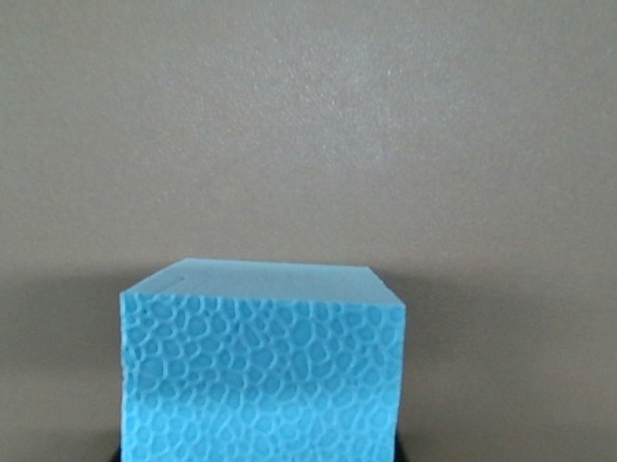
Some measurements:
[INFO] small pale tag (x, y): Not visible
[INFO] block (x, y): [261, 387]
